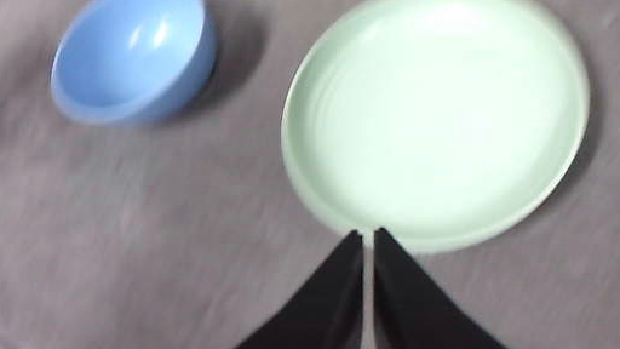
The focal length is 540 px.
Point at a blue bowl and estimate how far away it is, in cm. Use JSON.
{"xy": [133, 47], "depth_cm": 48.6}
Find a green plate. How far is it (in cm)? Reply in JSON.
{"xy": [436, 110], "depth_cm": 37.9}
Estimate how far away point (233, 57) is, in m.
0.461
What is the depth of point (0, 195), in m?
0.463
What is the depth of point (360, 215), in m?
0.351
